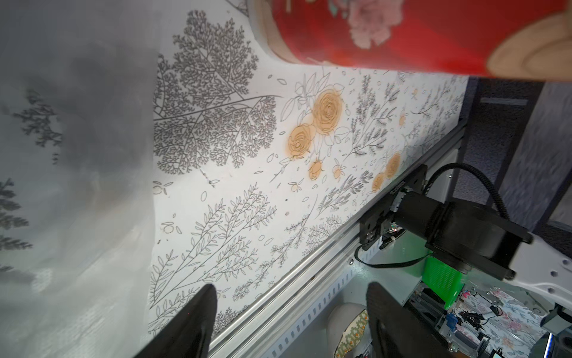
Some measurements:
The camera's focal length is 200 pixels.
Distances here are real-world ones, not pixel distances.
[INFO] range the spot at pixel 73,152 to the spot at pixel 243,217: 11.0 centimeters.
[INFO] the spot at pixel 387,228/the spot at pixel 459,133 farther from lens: The spot at pixel 459,133.
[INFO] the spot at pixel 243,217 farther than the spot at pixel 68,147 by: 7.8 centimeters.
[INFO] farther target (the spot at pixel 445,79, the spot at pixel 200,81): The spot at pixel 445,79.
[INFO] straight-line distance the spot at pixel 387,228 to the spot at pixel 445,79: 25.3 centimeters.
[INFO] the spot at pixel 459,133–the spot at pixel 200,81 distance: 59.4 centimeters.
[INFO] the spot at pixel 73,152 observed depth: 9.8 centimeters.
